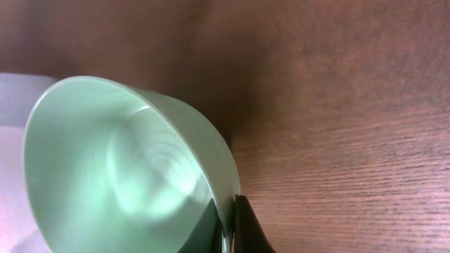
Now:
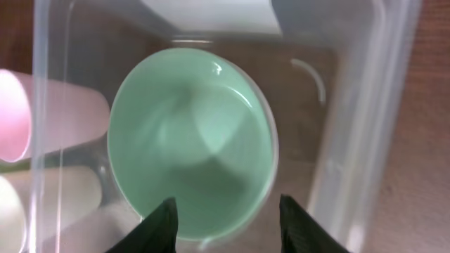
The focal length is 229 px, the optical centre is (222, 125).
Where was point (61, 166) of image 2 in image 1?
out of view
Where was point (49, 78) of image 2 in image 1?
out of view
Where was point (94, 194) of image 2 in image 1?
out of view
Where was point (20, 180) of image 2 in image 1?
out of view
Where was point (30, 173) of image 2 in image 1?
out of view
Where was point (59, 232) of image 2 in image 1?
out of view
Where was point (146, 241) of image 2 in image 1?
on the gripper
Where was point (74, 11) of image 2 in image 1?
out of view
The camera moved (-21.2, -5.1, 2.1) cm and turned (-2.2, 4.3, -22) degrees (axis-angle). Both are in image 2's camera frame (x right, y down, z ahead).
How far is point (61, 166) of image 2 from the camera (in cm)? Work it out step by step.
In image 1: out of view, so can't triangulate
Depth ≈ 21.4 cm
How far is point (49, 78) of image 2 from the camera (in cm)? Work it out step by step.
In image 1: out of view, so can't triangulate
Depth ≈ 14.6 cm
